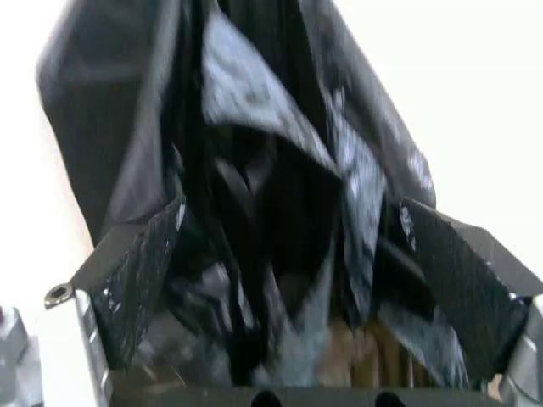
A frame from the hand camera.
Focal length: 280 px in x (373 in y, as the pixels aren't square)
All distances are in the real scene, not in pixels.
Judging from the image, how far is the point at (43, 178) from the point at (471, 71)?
The estimated distance from the point at (471, 71) to the point at (43, 178) is 19.3 in.
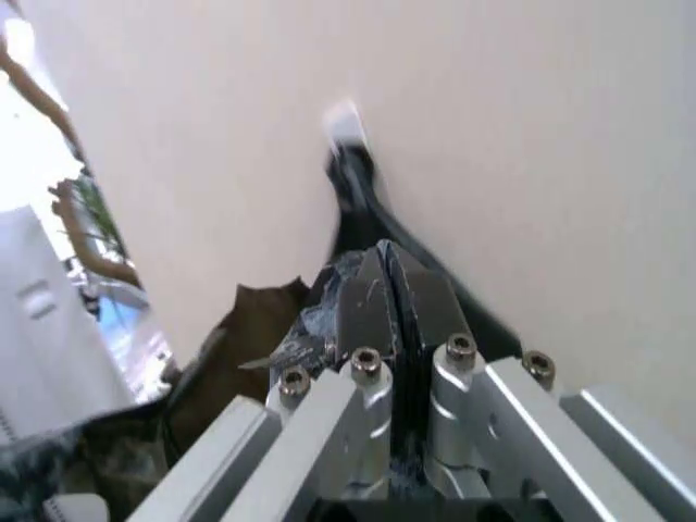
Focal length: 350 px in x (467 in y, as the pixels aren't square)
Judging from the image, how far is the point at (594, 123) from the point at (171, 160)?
The estimated distance from the point at (171, 160) to the point at (594, 123) is 22.8 in.
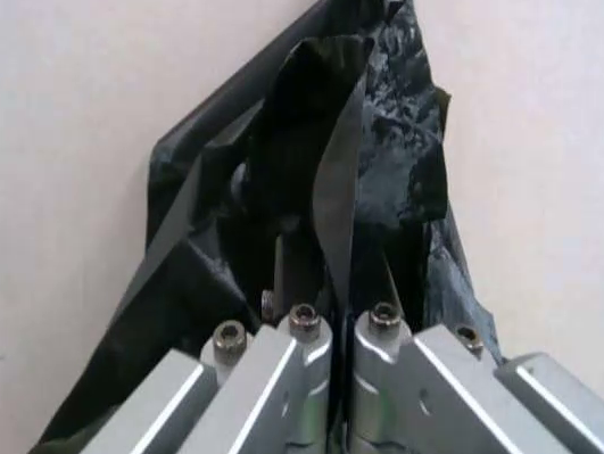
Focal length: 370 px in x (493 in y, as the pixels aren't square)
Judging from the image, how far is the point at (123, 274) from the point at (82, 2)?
The estimated distance from the point at (82, 2) to the point at (123, 274) is 5.8 in.
